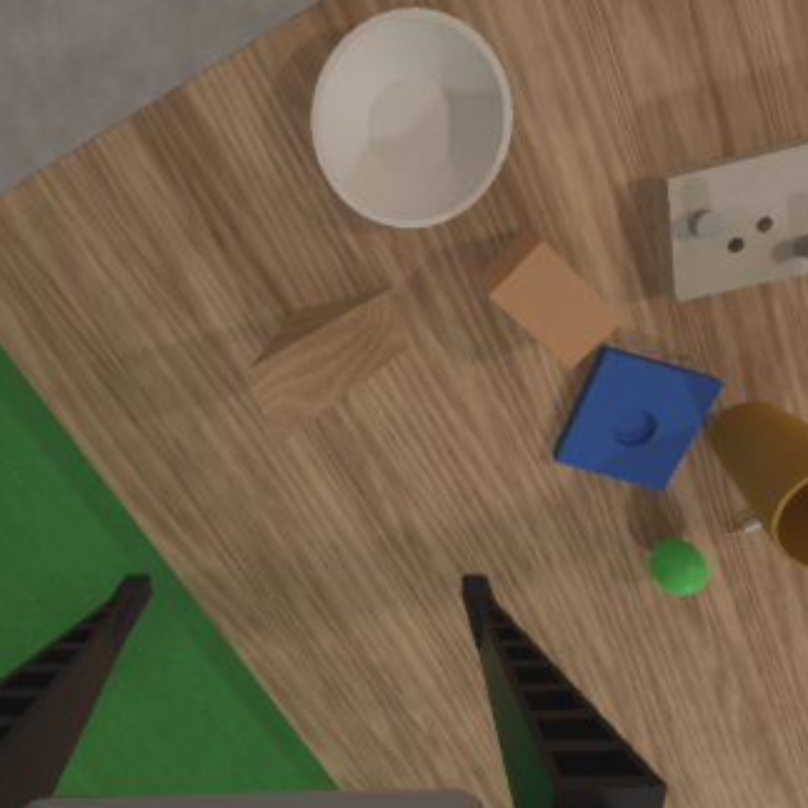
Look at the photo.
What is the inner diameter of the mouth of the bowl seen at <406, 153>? approximately 0.11 meters
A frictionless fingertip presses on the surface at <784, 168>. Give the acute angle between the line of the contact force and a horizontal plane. approximately 90°
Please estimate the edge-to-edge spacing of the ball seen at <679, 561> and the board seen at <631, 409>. approximately 0.05 meters
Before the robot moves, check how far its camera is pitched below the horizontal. approximately 64°
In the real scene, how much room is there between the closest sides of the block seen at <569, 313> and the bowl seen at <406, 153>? approximately 0.04 meters
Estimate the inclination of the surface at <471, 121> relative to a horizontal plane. approximately 41°
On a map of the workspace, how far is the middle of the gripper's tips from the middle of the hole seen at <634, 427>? approximately 0.21 meters
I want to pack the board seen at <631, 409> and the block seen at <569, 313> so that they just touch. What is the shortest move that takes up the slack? approximately 0.03 meters
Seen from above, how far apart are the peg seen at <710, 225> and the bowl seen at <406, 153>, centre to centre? approximately 0.19 meters
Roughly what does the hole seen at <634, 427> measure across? approximately 0.03 meters
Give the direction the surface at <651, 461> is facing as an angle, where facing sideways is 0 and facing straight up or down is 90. approximately 90°
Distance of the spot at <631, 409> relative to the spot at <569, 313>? approximately 0.12 meters
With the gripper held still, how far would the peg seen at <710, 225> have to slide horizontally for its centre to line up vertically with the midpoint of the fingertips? approximately 0.22 meters
